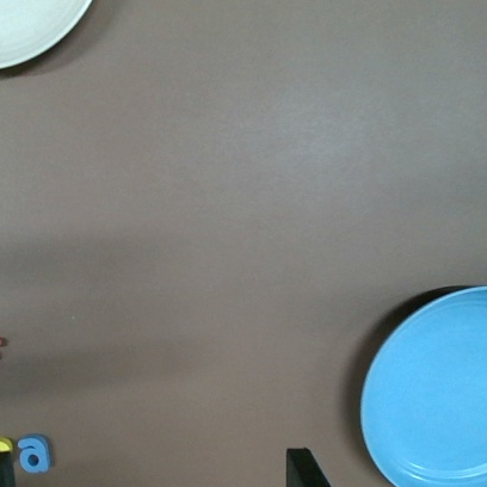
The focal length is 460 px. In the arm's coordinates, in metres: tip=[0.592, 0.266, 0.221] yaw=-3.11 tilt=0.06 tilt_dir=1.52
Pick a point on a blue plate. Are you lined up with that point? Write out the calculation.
Blue plate: at (461, 394)
Spot straight below the gripper: (167, 311)
Offset right in the image ≈ 0.255 m
Offset up in the image ≈ -0.076 m
Image right, in the arm's axes = (cos(yaw), sin(yaw)) = (cos(-3.11), sin(-3.11)) = (-1.000, -0.032)
Image up, in the arm's axes = (-sin(yaw), cos(yaw)) = (0.032, -1.000)
Move = offset right × image right + offset up × image up = 0.255 × (-1.000, -0.032) + (-0.076) × (0.032, -1.000) = (-0.257, 0.068) m
New position = tip + move = (0.592, 0.266) + (-0.257, 0.068) = (0.335, 0.334) m
Length of the move = √((-0.257)² + 0.068²) = 0.266 m
Lined up (within 0.02 m)? 0.266 ≥ 0.02, so no
